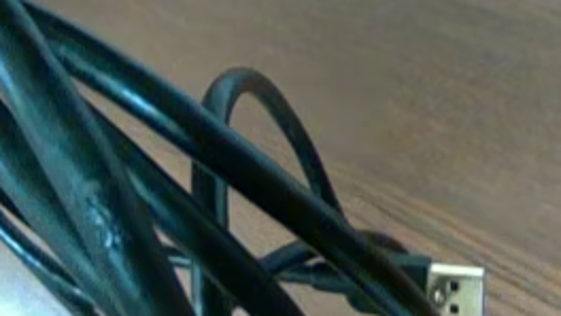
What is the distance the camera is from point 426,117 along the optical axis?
0.41 meters

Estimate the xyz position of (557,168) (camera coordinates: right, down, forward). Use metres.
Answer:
(0.144, 0.006, 0.365)

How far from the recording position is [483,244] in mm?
363

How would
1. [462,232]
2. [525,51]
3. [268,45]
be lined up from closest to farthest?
1. [462,232]
2. [525,51]
3. [268,45]

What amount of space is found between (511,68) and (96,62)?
1.138 feet

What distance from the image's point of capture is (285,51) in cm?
47.2

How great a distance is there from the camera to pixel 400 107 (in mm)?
418

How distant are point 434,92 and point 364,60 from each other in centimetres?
5.3

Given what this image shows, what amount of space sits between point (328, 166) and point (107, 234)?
1.139ft

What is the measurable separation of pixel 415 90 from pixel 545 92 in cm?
7.2

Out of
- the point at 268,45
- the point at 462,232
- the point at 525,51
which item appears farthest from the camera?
the point at 268,45

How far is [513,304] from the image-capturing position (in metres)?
0.34

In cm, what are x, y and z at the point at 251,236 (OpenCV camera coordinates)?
(-1.8, 4.9, 42.6)

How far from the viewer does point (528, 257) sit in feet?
1.15

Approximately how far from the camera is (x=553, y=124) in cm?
37.6

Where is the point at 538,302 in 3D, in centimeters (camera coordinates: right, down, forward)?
(12.5, 7.0, 34.0)

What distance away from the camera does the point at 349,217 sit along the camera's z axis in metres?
0.40

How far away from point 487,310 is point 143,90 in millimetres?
296

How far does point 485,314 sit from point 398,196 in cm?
8.1

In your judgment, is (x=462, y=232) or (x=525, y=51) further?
(x=525, y=51)

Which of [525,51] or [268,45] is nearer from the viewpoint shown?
[525,51]

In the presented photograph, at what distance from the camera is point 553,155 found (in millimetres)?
369
